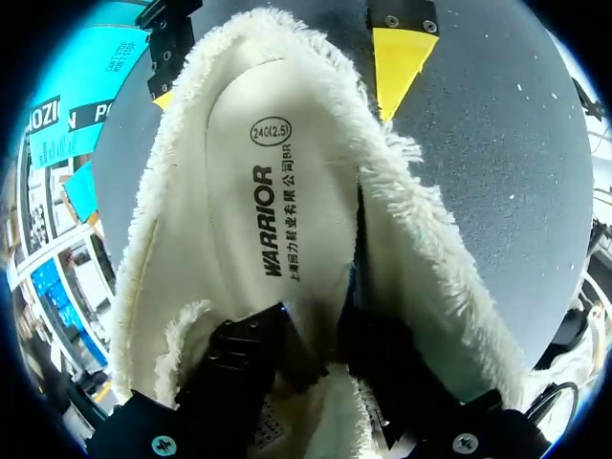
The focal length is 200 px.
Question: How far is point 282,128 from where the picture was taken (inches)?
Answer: 2.7 inches

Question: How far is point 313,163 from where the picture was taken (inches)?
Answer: 2.8 inches

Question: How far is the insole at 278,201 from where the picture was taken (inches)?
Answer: 3.0 inches

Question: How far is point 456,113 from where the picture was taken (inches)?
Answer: 2.4 inches

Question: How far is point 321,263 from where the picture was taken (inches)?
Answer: 3.2 inches

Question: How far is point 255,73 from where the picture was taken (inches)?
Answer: 2.4 inches

